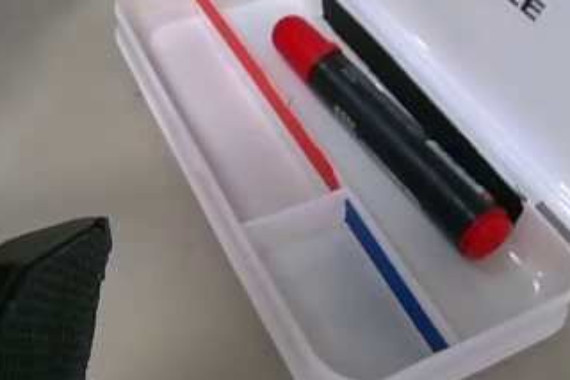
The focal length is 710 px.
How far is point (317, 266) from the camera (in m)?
0.235
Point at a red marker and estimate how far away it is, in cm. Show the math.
Position in the image: (460, 207)
Opposite edges: (371, 151), (409, 116)
Span in pixels = √((409 − 371)² + (151 − 116)²) = 52 px
Physical span ≈ 1.9 cm
Distance from the camera = focal length × physical span ÷ span in pixels = 710 × 1.9 ÷ 52 = 25.9 cm
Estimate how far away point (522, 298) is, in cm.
22.5
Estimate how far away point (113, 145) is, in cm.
27.0
